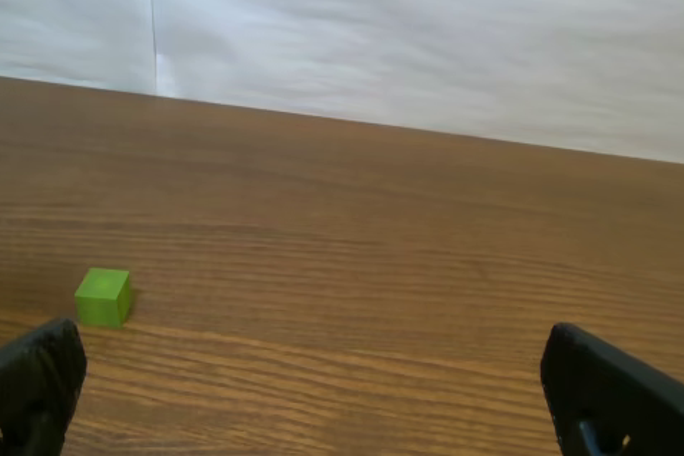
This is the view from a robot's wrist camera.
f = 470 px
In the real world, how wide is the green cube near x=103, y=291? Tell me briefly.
To fit around the green cube near x=103, y=291, the fingers should spread 3.3 cm.
